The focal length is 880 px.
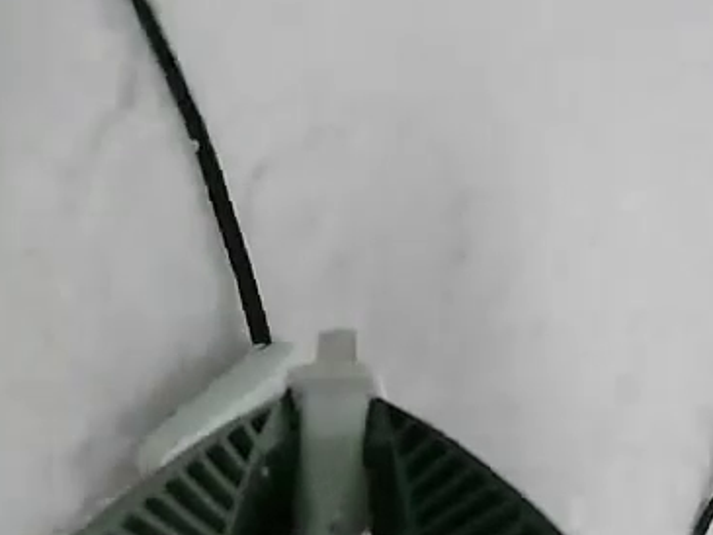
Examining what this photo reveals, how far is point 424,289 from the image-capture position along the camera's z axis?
11.05 inches

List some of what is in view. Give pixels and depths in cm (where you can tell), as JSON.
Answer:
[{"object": "black cord", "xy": [186, 110]}, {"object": "flat white block", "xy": [204, 418]}, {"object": "white table", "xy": [522, 73], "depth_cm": 30.4}, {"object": "held plug", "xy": [333, 366]}]

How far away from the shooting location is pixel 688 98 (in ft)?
1.09

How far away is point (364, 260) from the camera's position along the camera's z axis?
0.896ft

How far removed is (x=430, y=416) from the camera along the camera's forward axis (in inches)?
10.96

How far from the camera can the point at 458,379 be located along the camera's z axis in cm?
28.3

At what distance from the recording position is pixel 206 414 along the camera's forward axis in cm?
24.9

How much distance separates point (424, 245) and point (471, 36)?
7.5 centimetres

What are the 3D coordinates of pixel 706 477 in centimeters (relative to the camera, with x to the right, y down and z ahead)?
(12.6, 7.6, 32.0)

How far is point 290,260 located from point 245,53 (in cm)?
6.4

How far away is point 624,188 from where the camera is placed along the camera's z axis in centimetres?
31.7

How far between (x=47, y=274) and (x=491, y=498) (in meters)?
0.17

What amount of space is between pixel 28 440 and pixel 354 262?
104mm

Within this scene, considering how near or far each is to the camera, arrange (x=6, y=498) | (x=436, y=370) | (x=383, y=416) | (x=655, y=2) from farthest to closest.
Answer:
(x=655, y=2), (x=436, y=370), (x=6, y=498), (x=383, y=416)

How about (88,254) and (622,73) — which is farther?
(622,73)

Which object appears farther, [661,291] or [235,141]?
[661,291]

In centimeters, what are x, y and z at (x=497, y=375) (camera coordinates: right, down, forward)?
(4.6, 3.5, 28.9)

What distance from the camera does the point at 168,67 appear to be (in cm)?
25.4
